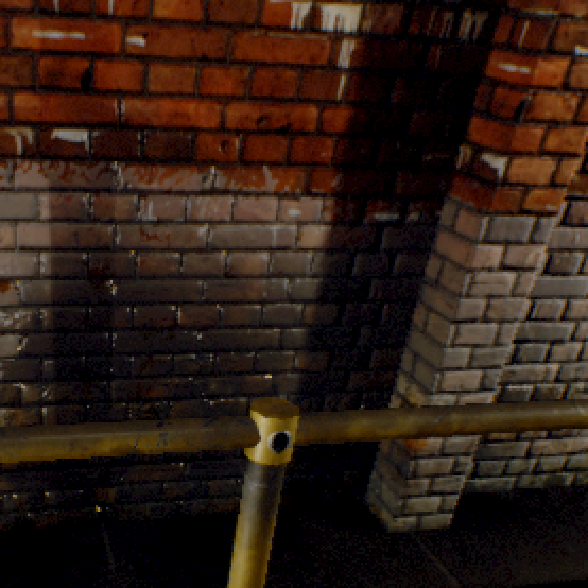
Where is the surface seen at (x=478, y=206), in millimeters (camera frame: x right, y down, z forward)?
(554, -247, 2447)

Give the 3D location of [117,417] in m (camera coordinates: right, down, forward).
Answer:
(-0.64, 0.45, 2.39)

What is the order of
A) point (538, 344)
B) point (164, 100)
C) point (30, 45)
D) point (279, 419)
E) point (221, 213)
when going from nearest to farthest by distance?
point (279, 419) < point (30, 45) < point (164, 100) < point (221, 213) < point (538, 344)

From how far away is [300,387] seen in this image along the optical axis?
8.72 feet

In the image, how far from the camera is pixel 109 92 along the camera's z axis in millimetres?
2026

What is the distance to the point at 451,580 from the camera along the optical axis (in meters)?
2.59

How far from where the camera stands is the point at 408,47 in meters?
2.35

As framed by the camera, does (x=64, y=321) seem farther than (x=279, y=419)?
Yes

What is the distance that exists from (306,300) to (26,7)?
1.28 m

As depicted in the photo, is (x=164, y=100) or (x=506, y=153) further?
(x=506, y=153)

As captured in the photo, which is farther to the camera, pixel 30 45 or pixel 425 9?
pixel 425 9

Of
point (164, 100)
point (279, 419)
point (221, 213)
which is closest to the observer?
point (279, 419)

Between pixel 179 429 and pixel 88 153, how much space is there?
4.60 feet

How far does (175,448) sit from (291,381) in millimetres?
1760

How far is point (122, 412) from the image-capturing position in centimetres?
239

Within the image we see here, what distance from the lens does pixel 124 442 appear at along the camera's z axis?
2.78 ft

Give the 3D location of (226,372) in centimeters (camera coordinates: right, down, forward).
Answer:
(-26, 30, 251)

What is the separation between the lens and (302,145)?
2327mm

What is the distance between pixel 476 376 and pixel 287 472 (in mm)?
792

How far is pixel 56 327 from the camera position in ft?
7.19

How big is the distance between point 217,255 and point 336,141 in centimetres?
51

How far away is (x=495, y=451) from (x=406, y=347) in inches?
30.5

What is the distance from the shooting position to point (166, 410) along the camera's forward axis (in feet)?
8.08
